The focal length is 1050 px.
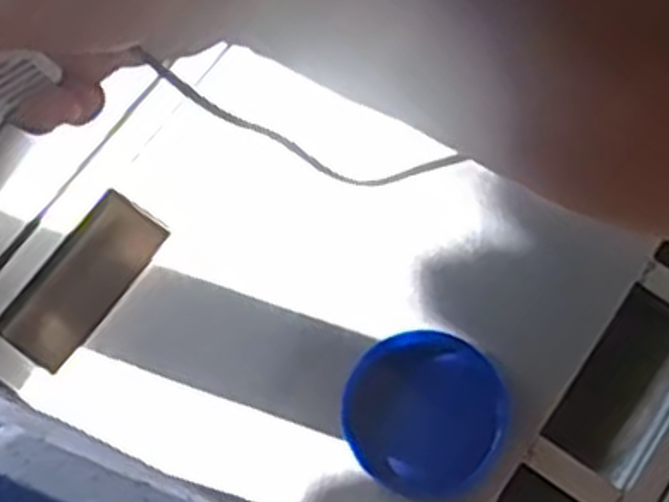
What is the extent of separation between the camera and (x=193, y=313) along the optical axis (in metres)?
0.860

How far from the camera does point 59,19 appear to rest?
383 millimetres

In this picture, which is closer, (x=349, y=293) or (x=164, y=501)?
(x=164, y=501)

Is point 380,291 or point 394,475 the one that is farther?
point 380,291

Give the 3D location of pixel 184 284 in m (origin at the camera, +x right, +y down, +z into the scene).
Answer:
(-0.120, 0.027, 0.865)

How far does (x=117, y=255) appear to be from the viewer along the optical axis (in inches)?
34.91

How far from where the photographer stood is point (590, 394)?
94.8cm

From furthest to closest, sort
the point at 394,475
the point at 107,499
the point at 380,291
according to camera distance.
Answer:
the point at 380,291, the point at 394,475, the point at 107,499

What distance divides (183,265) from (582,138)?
0.580m

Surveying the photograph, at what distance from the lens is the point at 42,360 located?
0.865 meters

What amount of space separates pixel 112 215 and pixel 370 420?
27.0cm

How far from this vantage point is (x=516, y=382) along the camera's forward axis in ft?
2.722

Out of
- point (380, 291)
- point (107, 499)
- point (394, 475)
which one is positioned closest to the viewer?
point (107, 499)

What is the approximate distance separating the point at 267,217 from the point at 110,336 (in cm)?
15.8

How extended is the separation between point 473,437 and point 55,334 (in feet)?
1.130

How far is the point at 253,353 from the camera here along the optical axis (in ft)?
2.803

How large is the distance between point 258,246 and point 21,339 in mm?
201

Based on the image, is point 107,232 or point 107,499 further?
point 107,232

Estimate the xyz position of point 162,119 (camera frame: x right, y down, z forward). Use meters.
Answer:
(-0.137, -0.105, 0.857)

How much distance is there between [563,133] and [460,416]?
19.11 inches

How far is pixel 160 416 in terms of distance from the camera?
84.3cm

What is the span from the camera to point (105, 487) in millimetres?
444

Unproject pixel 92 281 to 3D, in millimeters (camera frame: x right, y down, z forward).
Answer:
(-196, 24, 881)
